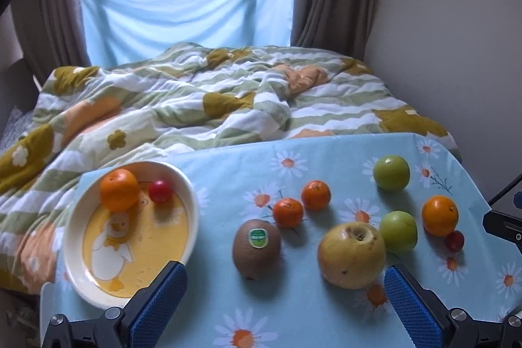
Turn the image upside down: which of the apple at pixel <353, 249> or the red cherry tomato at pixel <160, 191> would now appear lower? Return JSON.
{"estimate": "the red cherry tomato"}
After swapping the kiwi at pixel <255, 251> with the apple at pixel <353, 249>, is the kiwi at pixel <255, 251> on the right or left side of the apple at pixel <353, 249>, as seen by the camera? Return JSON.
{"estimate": "right"}
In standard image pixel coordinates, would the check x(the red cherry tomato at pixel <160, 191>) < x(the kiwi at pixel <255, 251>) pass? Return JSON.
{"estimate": "yes"}
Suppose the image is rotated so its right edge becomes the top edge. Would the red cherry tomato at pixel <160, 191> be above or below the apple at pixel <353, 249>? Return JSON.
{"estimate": "below"}
